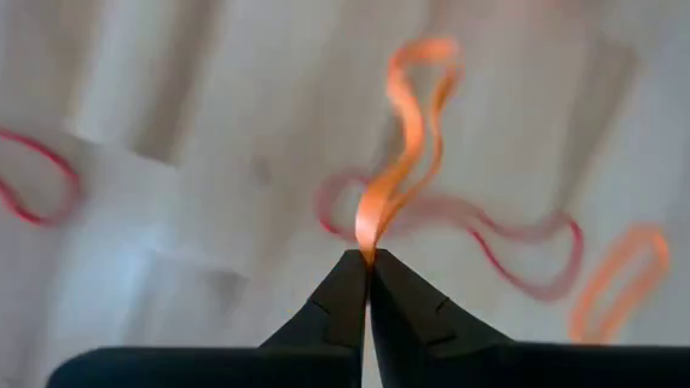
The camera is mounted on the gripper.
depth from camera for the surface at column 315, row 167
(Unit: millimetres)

It's about 185 millimetres away.

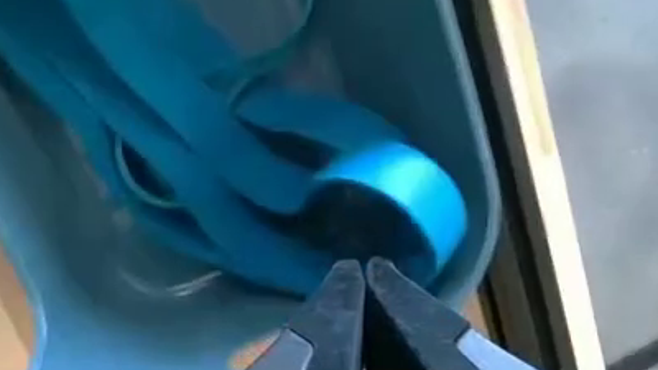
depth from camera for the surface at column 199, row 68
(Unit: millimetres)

It's about 144 millimetres away.

